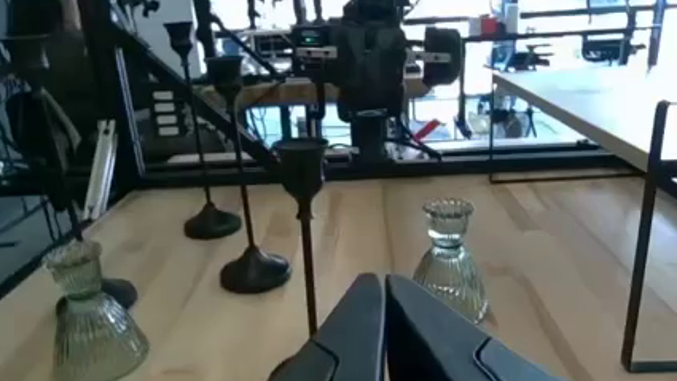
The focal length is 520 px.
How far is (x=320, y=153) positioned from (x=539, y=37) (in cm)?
444.2

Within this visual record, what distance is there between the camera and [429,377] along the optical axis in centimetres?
7.4

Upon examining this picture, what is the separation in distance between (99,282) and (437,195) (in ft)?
1.43

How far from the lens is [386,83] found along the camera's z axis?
57.6 cm

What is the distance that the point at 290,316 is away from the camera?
0.43 m

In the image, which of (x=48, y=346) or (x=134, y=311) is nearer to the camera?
(x=48, y=346)

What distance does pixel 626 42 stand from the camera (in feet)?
13.81

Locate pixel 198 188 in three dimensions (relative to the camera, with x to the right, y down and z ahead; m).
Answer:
(-0.208, -0.002, 0.774)

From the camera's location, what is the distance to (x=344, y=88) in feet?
1.92

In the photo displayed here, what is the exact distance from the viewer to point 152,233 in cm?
61.6

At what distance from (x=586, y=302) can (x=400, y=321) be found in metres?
0.39

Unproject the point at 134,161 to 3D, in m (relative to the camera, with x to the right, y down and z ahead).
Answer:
(-0.299, -0.042, 0.763)

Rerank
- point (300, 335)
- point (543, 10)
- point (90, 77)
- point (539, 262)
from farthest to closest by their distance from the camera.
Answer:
point (543, 10) > point (90, 77) > point (539, 262) > point (300, 335)

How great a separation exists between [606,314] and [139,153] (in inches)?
25.27

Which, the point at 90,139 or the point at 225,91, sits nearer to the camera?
the point at 225,91

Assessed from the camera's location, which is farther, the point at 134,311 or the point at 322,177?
the point at 134,311

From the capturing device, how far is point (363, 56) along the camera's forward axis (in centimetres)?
56.7

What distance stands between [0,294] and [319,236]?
32.1 centimetres

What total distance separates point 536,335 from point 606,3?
443.7cm

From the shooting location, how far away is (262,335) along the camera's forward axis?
15.89 inches

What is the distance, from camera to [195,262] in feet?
1.76

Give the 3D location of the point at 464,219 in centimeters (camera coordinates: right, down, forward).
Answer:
(9.6, 2.2, 39.2)

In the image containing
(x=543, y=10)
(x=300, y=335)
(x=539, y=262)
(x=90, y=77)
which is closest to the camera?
(x=300, y=335)
